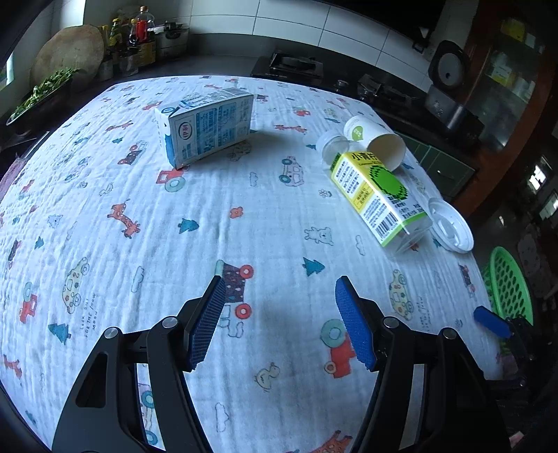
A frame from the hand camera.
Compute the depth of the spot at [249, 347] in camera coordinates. 12.3 cm
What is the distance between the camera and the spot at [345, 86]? 62.7 cm
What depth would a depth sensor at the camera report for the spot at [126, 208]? 16.6 cm
